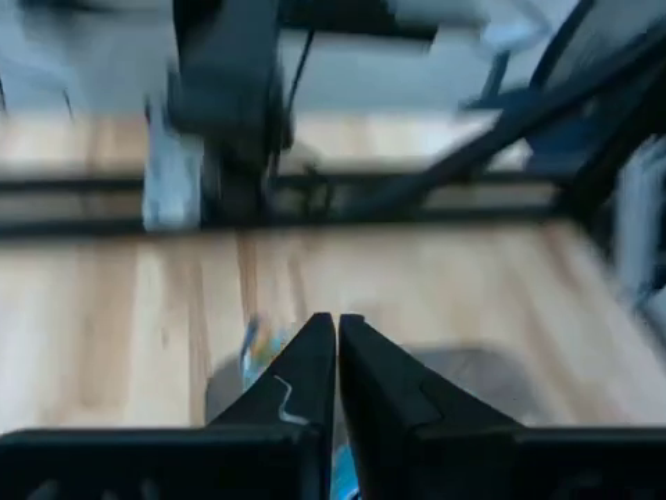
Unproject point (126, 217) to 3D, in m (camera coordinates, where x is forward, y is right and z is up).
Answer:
(0.384, -0.183, 0.029)

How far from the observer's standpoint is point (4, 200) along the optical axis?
0.377m

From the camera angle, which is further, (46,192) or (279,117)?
(46,192)

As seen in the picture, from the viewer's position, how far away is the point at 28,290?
1.108 ft

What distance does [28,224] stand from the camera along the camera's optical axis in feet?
1.183

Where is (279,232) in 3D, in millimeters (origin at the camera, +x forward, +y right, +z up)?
(424, -51, 16)

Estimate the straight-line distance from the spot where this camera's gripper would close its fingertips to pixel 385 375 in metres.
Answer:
0.037

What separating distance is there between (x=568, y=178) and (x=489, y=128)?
0.161 meters

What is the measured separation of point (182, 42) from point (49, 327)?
0.233 m

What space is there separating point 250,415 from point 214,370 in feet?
0.953

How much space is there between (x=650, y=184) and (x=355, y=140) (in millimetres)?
288

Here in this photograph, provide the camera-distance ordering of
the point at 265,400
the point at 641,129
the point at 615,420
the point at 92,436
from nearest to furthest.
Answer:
the point at 92,436 < the point at 265,400 < the point at 615,420 < the point at 641,129

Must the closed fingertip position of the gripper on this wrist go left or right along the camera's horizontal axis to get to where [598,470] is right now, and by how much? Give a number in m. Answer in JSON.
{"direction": "right", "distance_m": 0.020}

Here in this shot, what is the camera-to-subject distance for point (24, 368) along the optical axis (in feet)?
0.991

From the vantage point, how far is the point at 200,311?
35.8 centimetres

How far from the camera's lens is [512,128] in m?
0.387

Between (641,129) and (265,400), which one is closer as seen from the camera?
(265,400)

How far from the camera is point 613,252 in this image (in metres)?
0.471

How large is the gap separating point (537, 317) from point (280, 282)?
0.233m

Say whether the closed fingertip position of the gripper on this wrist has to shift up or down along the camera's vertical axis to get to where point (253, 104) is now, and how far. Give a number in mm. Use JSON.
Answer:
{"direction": "up", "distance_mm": 120}

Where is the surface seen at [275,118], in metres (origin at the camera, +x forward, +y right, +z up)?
(0.331, -0.043, 0.097)

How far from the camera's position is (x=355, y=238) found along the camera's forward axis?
437 millimetres

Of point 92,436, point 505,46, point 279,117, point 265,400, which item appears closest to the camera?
point 92,436

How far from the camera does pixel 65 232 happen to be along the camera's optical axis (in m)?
0.370

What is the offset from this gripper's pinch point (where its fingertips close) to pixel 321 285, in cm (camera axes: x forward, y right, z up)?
(28.6, -1.2, -1.1)

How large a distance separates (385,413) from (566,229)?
49.7cm
